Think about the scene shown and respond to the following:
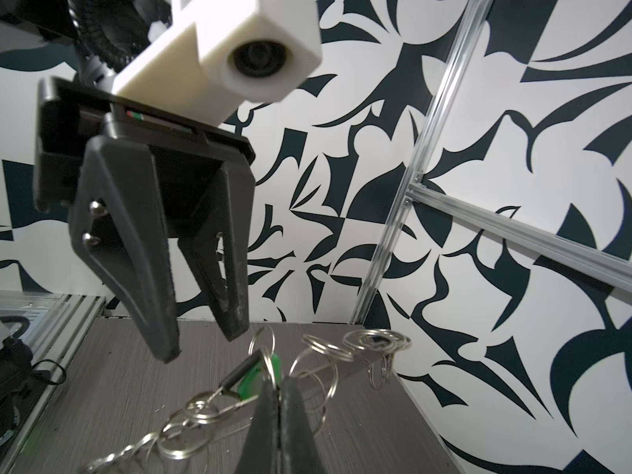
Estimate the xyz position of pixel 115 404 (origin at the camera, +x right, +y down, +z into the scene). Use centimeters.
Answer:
(-34.0, 26.8, 40.4)

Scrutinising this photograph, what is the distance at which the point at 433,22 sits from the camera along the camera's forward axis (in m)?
0.636

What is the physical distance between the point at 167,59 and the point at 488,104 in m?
0.683

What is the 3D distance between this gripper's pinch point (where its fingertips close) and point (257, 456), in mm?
36

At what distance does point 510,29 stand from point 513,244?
15.83 inches

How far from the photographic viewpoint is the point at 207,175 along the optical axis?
137 millimetres

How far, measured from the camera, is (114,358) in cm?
47.1

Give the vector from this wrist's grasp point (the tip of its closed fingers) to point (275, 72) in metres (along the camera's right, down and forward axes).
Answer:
(-0.001, -0.106, 0.002)

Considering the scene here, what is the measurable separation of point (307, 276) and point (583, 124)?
1.961ft

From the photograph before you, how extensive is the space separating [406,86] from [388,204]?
275 millimetres

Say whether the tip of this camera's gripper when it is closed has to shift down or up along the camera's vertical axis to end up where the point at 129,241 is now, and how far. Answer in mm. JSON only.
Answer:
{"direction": "up", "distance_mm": 50}

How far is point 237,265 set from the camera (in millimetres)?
126

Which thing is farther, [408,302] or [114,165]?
[408,302]

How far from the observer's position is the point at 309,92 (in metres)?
0.593

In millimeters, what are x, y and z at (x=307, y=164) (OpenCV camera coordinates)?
(-28, -165, 653)

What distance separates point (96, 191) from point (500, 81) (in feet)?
2.390

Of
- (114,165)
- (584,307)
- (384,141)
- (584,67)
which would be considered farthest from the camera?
(384,141)

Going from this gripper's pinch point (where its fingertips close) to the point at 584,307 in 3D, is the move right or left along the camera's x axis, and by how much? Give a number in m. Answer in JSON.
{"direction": "right", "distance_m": 0.400}

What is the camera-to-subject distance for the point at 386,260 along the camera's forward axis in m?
0.820

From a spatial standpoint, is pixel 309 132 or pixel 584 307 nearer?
pixel 584 307

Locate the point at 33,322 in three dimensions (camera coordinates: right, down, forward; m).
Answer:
(-0.590, 0.167, 0.472)

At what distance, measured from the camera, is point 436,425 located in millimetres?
617

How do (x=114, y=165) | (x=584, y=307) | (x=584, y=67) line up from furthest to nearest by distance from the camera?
(x=584, y=67) > (x=584, y=307) > (x=114, y=165)

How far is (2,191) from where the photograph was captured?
449 millimetres

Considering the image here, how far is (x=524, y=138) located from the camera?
21.38 inches

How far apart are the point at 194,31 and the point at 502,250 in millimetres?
612

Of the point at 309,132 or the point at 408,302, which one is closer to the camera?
the point at 309,132
